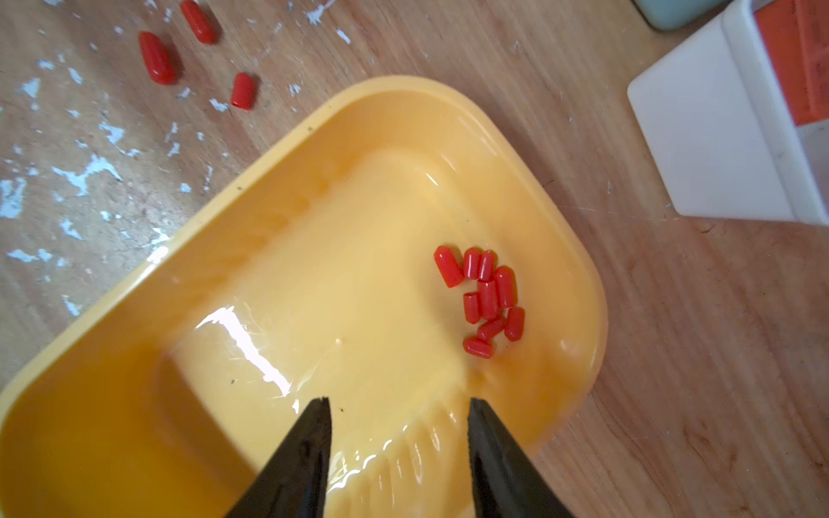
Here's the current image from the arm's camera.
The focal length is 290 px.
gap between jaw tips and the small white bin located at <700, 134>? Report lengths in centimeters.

about 22 cm

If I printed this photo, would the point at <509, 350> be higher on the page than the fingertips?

yes

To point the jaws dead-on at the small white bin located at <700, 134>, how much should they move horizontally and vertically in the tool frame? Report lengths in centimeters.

right: 17 cm, then up: 7 cm

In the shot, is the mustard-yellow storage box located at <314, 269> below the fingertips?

no

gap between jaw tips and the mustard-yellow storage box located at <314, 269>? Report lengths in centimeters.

about 11 cm

